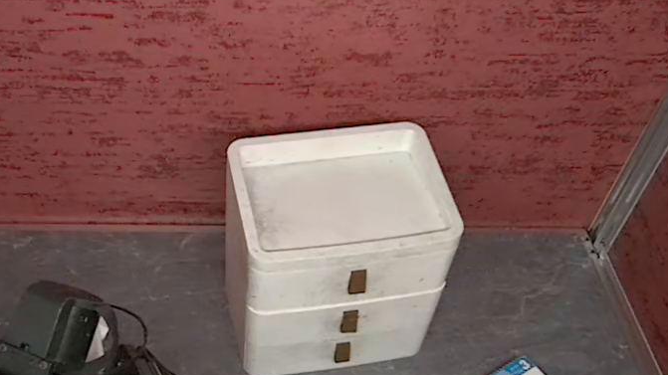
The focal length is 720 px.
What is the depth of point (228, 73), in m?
1.03
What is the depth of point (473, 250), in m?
1.22
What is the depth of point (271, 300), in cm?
92.3
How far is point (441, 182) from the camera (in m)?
0.94
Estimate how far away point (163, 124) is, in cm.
110.3
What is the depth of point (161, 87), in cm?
105.1
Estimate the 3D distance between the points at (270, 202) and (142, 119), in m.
0.28
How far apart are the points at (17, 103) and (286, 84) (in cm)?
39.9
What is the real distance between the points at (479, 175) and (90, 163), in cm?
63.3
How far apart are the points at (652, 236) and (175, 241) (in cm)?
77.0
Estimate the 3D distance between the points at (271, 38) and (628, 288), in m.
0.74
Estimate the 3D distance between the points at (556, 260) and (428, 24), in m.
0.47
